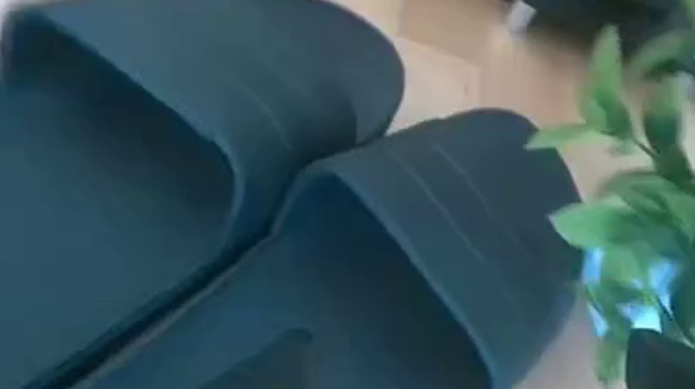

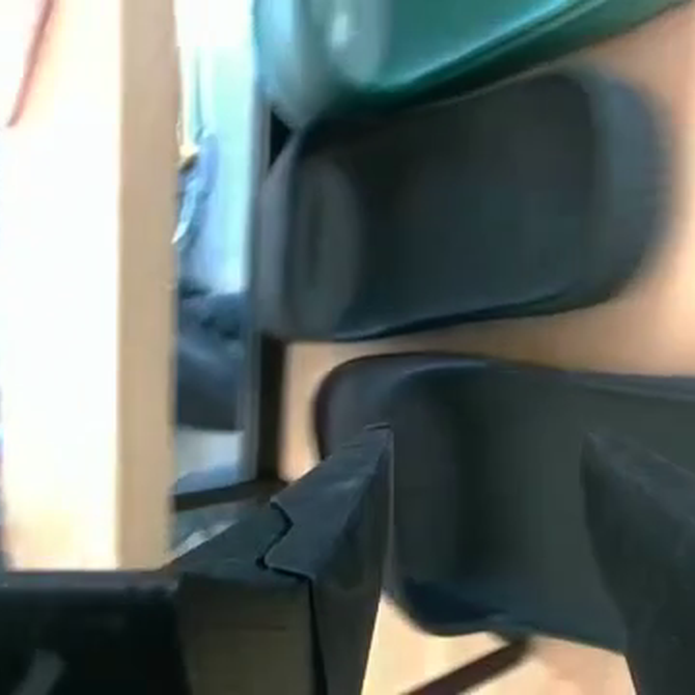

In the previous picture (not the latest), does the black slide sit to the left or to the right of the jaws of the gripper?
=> left
